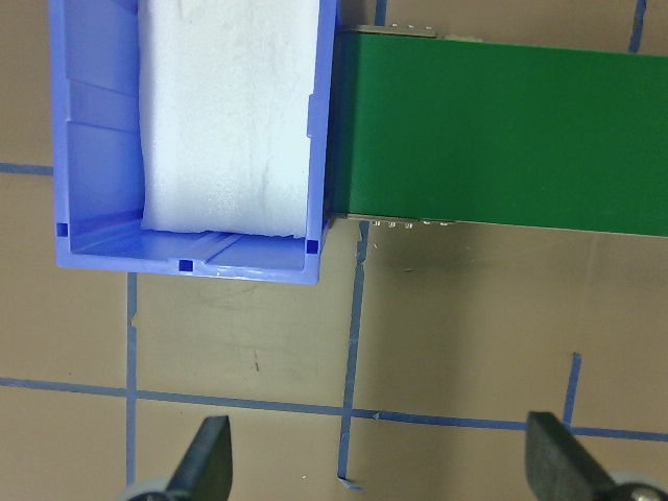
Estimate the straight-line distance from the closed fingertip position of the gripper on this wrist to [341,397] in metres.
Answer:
0.39

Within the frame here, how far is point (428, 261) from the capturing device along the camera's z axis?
19.83 inches

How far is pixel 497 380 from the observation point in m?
0.53

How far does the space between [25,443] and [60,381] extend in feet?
0.30

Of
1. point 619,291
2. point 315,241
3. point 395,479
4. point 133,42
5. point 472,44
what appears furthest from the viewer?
point 395,479

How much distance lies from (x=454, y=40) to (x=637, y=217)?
0.717ft

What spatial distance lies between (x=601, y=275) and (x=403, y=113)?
0.907ft

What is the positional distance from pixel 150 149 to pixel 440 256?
0.30 metres

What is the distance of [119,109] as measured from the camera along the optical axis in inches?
16.58

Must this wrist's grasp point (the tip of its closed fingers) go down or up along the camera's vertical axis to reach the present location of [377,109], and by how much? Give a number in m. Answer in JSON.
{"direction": "up", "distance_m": 0.178}

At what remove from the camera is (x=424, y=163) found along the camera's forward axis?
414 millimetres

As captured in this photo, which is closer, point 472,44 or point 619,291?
point 472,44

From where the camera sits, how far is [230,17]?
43.3 cm

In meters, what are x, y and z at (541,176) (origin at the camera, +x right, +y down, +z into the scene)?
(0.175, -0.065, 0.413)

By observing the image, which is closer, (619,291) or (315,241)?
(315,241)

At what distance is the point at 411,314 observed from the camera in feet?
1.69

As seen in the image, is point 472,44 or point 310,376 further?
point 310,376

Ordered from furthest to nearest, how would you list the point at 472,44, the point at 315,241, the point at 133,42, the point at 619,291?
the point at 619,291, the point at 133,42, the point at 472,44, the point at 315,241

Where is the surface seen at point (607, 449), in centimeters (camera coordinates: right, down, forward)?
(30.1, 21.9, 53.5)

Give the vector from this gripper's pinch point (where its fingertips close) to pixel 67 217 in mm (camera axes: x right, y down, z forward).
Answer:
(-215, -84, 203)

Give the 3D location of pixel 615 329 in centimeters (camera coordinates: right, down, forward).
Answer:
(29.4, 8.1, 51.1)

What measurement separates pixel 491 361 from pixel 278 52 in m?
0.38

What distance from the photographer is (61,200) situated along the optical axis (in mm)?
360

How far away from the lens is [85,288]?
51.9cm

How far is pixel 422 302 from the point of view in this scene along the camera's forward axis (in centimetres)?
51.2

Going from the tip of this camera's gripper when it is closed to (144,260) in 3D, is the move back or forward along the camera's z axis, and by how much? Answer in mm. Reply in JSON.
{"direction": "forward", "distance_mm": 208}

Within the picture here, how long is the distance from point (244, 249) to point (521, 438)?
370mm
